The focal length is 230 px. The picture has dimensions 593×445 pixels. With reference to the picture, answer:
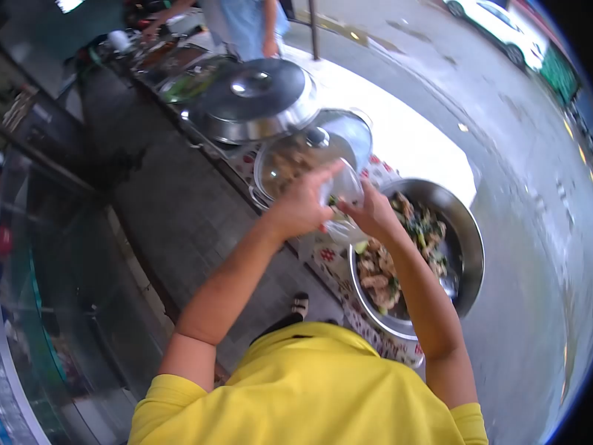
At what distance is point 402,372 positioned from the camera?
206 mm

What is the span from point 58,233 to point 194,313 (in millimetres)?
2189

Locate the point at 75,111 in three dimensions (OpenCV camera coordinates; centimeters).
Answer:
(-274.7, -152.0, 160.9)

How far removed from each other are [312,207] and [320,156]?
29.9 centimetres

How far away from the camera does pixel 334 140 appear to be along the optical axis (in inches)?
21.09

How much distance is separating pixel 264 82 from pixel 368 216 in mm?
466

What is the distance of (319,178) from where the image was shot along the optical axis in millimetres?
303

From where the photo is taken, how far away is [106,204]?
4.485ft

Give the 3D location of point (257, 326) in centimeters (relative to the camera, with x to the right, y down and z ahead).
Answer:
(-21.7, 61.3, 123.2)

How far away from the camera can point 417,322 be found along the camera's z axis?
28.5cm

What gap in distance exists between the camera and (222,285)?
27.7 cm

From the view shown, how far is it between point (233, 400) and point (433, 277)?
11.65 inches

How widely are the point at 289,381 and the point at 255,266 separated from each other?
0.149 meters

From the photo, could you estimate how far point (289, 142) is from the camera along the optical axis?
0.563 metres

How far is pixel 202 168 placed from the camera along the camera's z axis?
5.295 ft

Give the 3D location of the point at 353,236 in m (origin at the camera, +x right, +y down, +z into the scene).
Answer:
(0.128, 0.031, 0.502)

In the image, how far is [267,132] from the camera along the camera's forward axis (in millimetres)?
606
